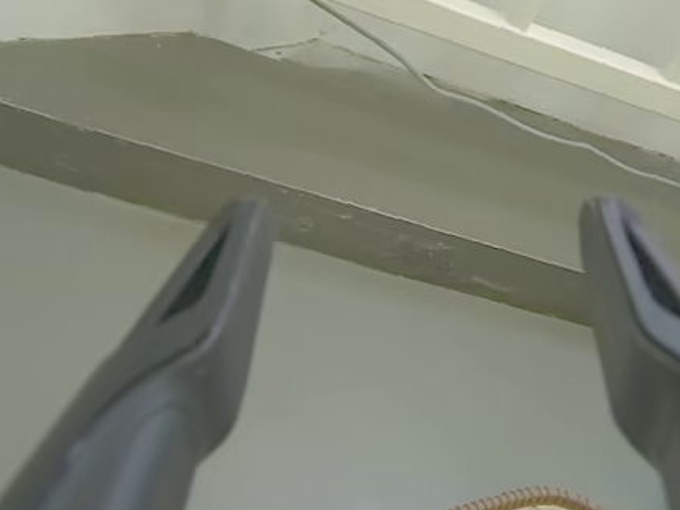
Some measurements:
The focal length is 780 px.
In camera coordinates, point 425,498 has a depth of 679 millimetres.
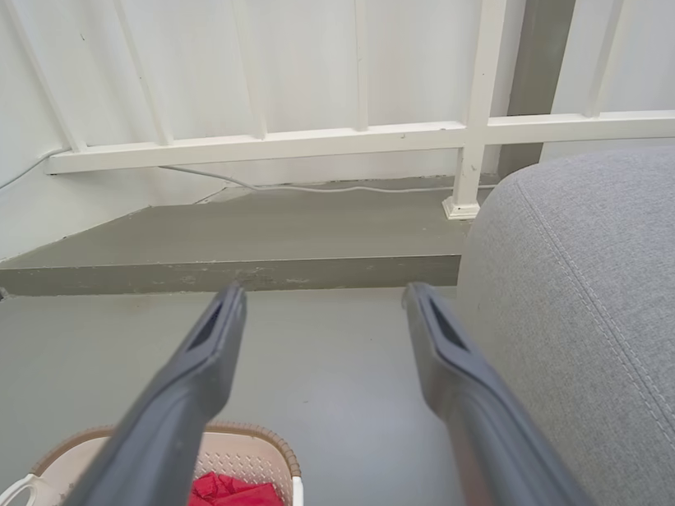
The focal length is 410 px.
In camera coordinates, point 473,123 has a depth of 760 millimetres.
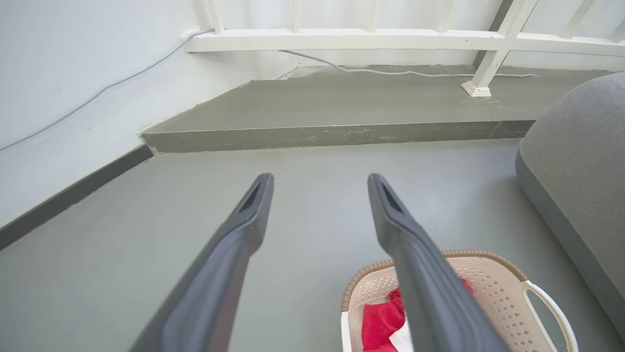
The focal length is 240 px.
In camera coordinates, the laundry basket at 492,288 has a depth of 384 millimetres.
